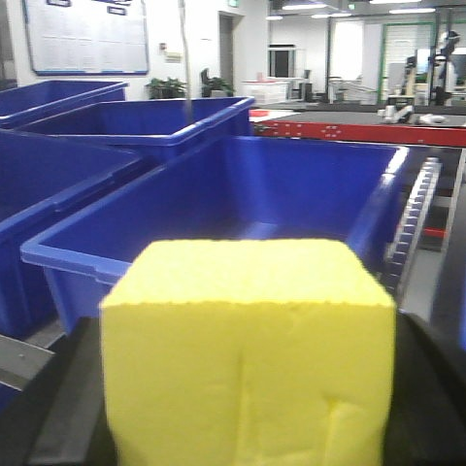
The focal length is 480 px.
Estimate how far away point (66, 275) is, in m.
0.547
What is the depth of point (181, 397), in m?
0.082
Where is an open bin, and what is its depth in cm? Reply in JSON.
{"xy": [266, 189], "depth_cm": 97.5}
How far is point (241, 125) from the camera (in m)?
1.185
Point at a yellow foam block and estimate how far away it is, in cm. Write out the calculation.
Position in the image: (247, 331)
Edge pixels: (101, 352), (394, 352)
Size in the image = 394 − 101 = 293 px
Physical size ≈ 5.0 cm
Distance from the camera = focal length × physical size / size in the image = 480 × 5.0 / 293 = 8.2 cm
